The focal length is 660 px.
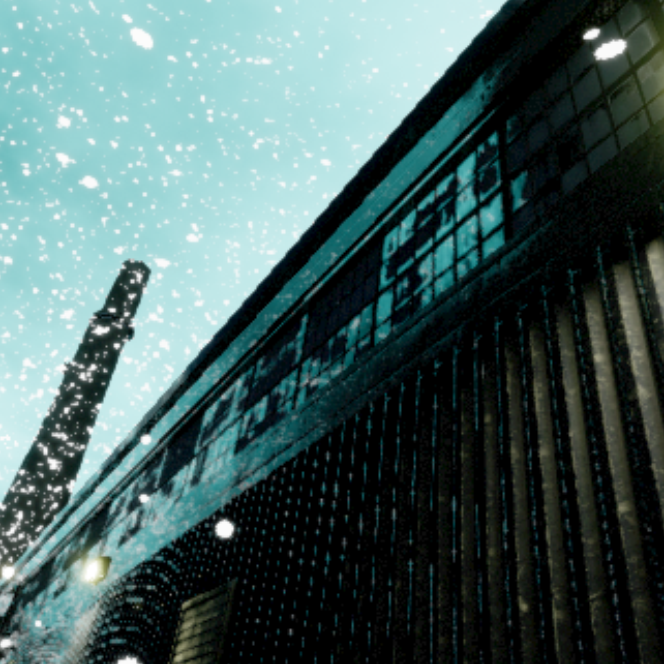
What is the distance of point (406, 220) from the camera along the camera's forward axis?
220 inches

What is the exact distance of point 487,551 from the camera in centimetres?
292

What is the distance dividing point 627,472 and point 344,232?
14.0 feet

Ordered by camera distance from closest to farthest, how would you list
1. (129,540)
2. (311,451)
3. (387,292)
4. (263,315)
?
(311,451) → (387,292) → (263,315) → (129,540)

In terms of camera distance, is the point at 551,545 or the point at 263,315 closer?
the point at 551,545

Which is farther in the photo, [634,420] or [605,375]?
[605,375]

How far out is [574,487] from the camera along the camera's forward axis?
266 cm

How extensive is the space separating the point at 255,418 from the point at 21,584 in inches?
506

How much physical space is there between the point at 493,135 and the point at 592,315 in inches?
92.5

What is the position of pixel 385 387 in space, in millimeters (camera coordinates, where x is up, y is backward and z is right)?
(-360, -4331, 339)

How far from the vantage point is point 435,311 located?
166 inches

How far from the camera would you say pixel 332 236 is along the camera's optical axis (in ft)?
21.8

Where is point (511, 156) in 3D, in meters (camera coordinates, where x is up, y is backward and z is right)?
(1.20, -4.53, 1.21)

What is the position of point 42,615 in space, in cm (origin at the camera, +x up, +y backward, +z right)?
(-499, -1155, -513)

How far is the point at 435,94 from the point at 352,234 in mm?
1422

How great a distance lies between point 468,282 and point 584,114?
1.21 m

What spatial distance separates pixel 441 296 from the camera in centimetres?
421

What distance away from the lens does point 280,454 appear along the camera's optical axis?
212 inches

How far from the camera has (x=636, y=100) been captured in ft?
11.9

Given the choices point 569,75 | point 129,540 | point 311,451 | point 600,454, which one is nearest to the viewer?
point 600,454

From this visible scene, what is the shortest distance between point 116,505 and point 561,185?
9.26 m

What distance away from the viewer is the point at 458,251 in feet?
15.1

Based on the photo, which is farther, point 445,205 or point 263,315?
point 263,315
